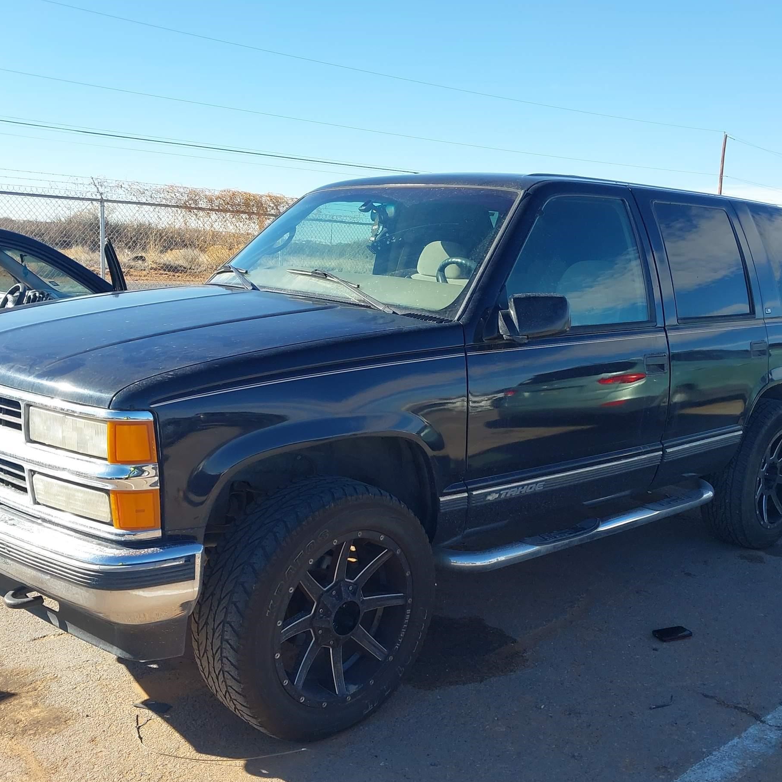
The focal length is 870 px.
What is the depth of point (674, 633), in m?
4.055
